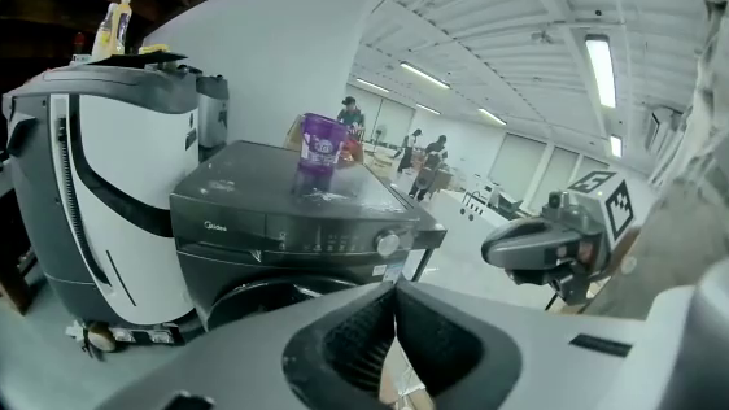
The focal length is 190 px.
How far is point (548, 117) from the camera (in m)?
3.67
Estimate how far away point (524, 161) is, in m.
4.87
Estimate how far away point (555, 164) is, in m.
4.34
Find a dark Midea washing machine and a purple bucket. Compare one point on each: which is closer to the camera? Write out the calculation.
Dark Midea washing machine: pixel (267, 235), depth: about 36.1 cm
Purple bucket: pixel (322, 134), depth: about 63.5 cm
Comparison: 36.1 < 63.5
Answer: dark Midea washing machine
